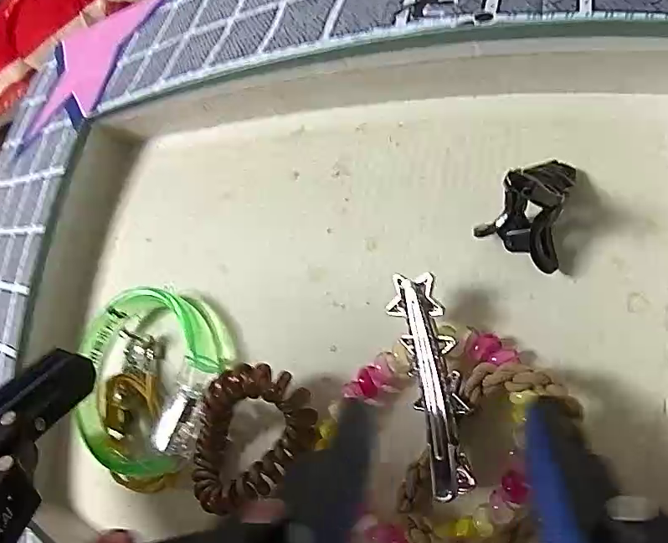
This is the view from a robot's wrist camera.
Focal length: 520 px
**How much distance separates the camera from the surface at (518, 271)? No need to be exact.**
About 15 cm

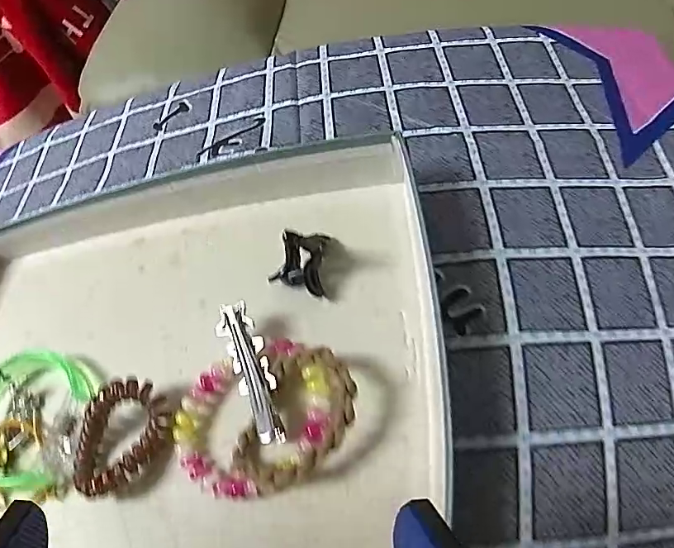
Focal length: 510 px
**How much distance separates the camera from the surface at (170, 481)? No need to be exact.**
About 20 cm

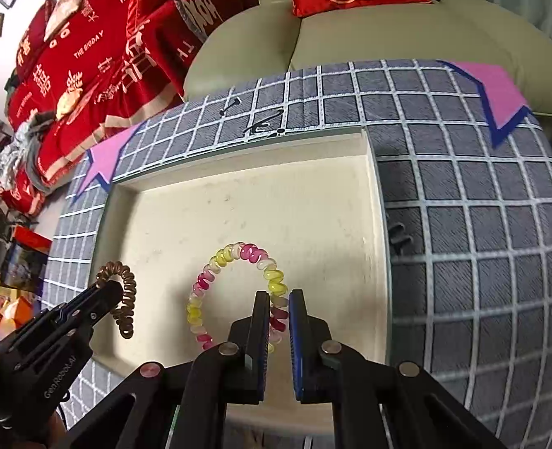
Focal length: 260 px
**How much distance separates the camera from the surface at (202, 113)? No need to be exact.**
About 31 cm

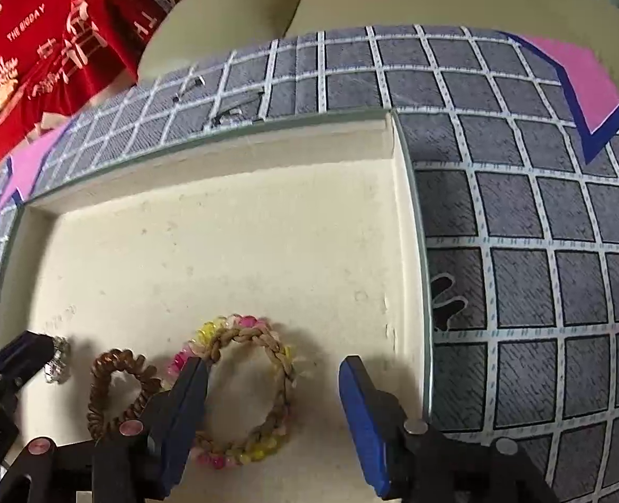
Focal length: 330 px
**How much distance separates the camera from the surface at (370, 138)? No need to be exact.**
About 15 cm

